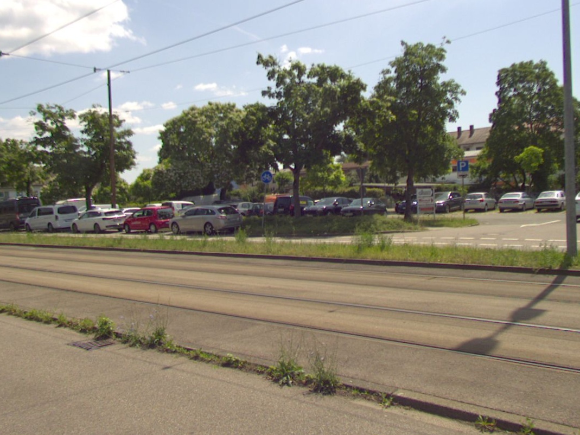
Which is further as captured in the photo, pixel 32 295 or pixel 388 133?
pixel 388 133

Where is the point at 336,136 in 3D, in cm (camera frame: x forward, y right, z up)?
(2713, 227, 392)

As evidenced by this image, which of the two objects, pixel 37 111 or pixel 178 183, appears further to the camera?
pixel 178 183

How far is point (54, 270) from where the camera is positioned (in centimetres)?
1365

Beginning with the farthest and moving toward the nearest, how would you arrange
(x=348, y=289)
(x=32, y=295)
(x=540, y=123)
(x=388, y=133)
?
(x=540, y=123) > (x=388, y=133) > (x=32, y=295) > (x=348, y=289)

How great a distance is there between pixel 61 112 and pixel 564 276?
3840 centimetres

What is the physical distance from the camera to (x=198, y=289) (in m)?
9.51

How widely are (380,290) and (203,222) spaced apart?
19624 mm

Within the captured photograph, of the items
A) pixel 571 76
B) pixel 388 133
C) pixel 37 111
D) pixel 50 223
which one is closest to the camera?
pixel 571 76

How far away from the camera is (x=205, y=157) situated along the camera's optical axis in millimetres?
63722

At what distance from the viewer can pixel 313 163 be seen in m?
27.4

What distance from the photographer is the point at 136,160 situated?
132ft

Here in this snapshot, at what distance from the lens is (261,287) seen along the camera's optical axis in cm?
952

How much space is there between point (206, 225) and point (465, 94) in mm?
15267

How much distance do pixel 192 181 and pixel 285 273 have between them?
51.2 meters

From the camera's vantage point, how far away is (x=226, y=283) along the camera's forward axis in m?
10.0

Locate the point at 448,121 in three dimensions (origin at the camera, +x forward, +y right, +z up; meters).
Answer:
(28.69, 8.31, 4.88)

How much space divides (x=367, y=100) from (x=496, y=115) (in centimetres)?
3150

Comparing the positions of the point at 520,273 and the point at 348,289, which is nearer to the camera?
the point at 348,289

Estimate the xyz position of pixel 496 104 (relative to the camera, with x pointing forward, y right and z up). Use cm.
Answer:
(5371, 2012, 1071)

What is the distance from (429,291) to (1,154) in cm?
4506

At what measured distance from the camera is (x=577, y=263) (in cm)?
1001

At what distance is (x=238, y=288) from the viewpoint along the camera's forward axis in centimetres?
969
